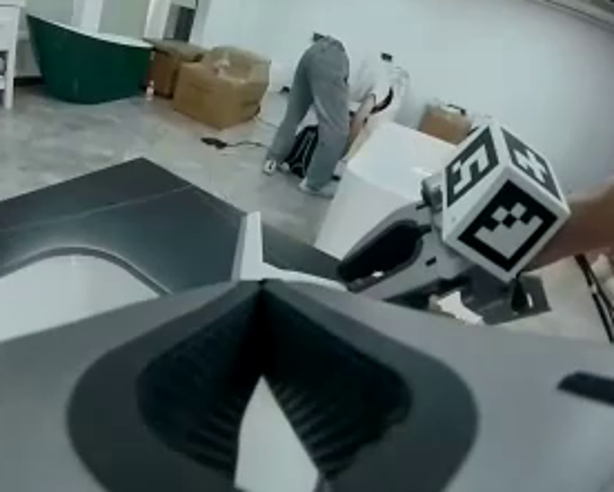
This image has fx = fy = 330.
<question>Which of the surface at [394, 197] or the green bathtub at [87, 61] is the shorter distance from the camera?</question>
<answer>Going with the surface at [394, 197].</answer>
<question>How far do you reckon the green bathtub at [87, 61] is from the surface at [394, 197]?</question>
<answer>I get 233.9cm.</answer>
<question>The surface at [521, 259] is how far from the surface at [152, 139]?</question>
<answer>236.1cm or so.</answer>
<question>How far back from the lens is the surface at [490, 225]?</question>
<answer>That's 21.3cm.</answer>
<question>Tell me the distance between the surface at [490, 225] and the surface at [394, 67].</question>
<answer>I'd say 473.4cm.</answer>
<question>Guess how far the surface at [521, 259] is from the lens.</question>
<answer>22.4cm from the camera.</answer>
